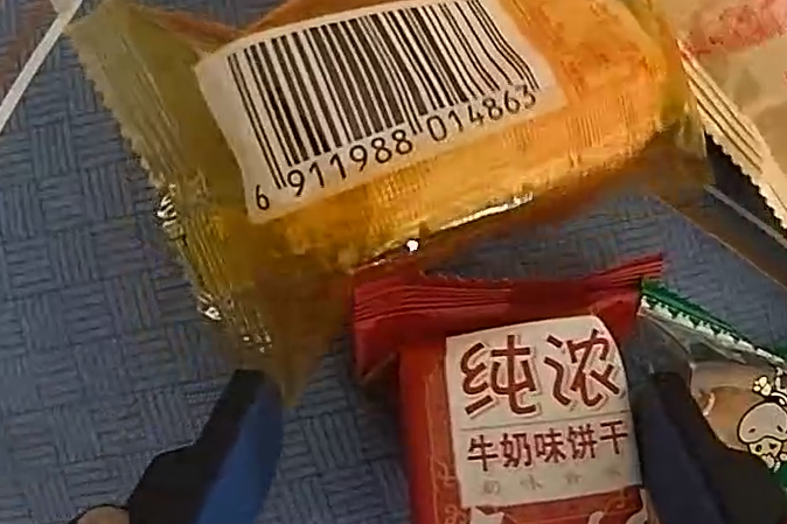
Looking from the camera, should the label 'the red milk biscuit packet at x=528, y=514 is on the right of the barcode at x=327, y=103' be rejected?
A) yes B) no
B
If this photo were flipped vertically, which side of the red milk biscuit packet at x=528, y=514 would the barcode appear on, right or left?
A) right B) left
B
